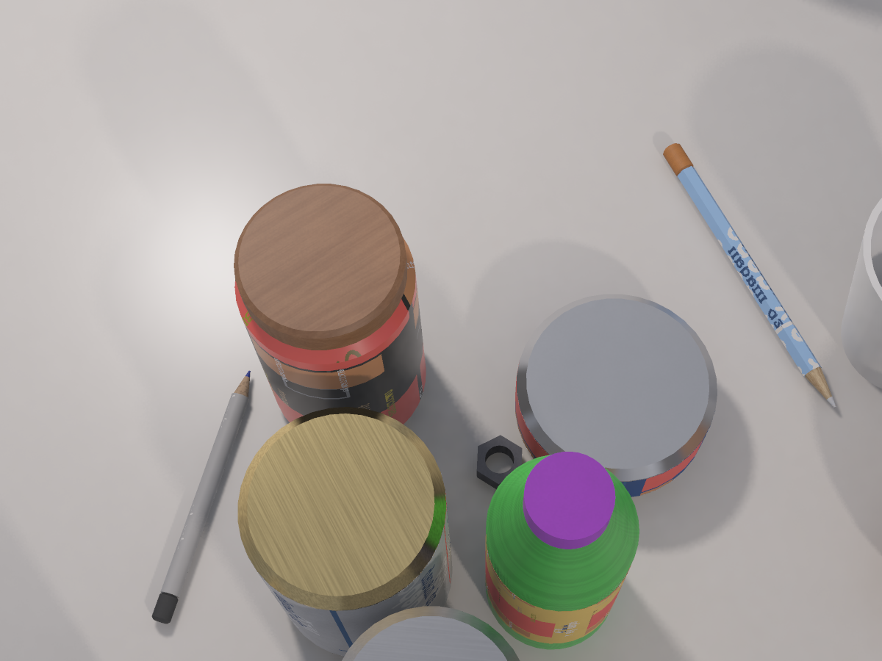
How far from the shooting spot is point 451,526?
0.574m

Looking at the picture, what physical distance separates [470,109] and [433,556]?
26.9 centimetres

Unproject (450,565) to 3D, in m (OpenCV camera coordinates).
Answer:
(0.004, 0.096, 0.541)

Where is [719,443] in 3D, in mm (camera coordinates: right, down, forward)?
(122, 50, 585)

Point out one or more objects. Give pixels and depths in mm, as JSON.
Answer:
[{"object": "pencil", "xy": [747, 269], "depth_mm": 608}, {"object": "bottle", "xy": [558, 548], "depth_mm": 447}]

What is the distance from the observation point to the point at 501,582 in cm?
48.2

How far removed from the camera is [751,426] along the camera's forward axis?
0.588 metres

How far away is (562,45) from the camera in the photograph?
669mm

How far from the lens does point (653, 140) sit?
646 millimetres

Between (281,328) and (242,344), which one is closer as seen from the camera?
(281,328)

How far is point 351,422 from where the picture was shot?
47.7 centimetres

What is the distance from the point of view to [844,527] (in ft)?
1.866

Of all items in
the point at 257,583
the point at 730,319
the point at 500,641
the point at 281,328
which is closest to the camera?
the point at 500,641

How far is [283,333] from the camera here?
0.477 meters

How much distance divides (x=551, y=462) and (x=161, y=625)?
21.2 cm

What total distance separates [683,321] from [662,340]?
0.014m

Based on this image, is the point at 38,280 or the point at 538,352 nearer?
the point at 538,352

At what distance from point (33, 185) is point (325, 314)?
239 mm
